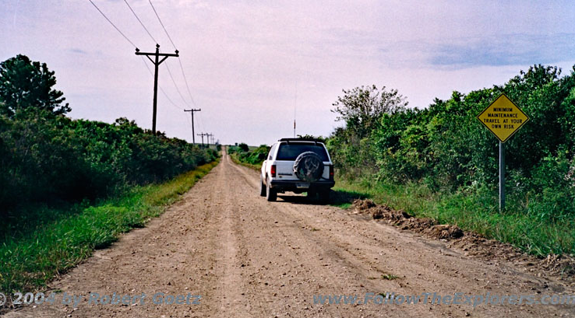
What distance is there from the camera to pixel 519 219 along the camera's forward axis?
9.49m

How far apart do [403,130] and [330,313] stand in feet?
47.6

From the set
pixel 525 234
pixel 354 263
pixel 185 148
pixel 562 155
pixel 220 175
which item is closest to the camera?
pixel 354 263

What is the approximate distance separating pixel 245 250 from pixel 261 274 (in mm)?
1541

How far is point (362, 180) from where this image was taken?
19.9 m

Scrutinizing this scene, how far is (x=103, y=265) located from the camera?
6919 mm

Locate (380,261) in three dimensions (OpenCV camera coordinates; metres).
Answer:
(1.41, 1.56, 7.07)

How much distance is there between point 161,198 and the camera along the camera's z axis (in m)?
15.5

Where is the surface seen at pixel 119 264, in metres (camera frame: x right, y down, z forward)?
(-2.51, 1.58, 6.93)

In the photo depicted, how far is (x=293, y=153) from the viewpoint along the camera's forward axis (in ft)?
51.3

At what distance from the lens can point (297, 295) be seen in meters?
5.41

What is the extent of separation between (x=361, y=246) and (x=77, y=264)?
4623 mm

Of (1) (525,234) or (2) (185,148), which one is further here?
(2) (185,148)

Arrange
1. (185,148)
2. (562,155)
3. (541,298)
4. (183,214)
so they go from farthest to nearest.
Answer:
(185,148) → (183,214) → (562,155) → (541,298)

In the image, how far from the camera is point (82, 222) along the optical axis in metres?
10.1

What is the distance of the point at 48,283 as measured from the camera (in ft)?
19.3

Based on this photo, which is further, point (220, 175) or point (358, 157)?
point (220, 175)

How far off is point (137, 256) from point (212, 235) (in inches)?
78.0

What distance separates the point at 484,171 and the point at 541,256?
5.39 m

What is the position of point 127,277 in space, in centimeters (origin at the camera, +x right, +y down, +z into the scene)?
(-214, 159, 622)

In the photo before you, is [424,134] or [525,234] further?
[424,134]

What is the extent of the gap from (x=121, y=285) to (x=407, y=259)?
166 inches

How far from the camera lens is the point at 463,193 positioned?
1320 cm
